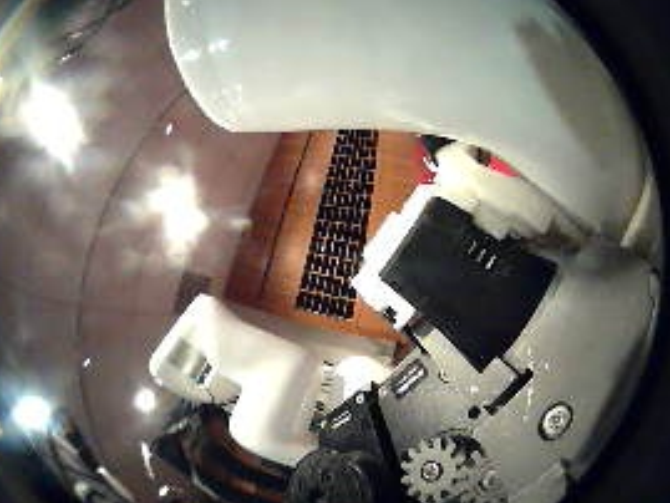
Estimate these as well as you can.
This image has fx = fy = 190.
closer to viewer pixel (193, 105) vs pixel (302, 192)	Pixel (193, 105).
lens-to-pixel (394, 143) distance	3.32 meters.
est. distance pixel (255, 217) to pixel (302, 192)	0.99 meters.
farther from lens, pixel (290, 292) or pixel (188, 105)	Pixel (290, 292).
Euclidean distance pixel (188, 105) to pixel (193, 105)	0.08 meters.
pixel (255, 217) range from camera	3.28 meters.
